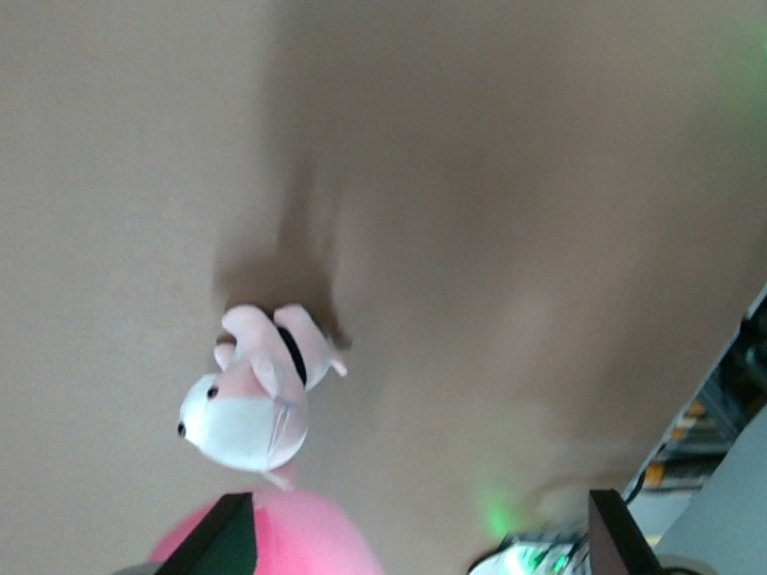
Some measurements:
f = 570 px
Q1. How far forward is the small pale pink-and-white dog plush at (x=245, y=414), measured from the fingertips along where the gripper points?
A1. 32.5 centimetres.

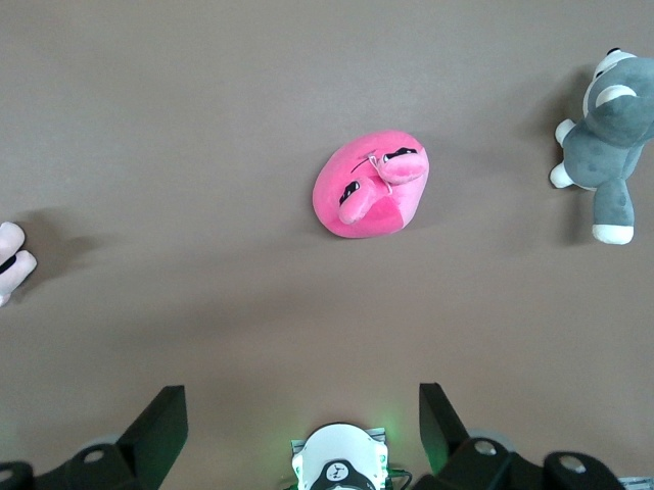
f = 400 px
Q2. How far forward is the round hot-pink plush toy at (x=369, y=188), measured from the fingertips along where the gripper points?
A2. 33.7 centimetres.

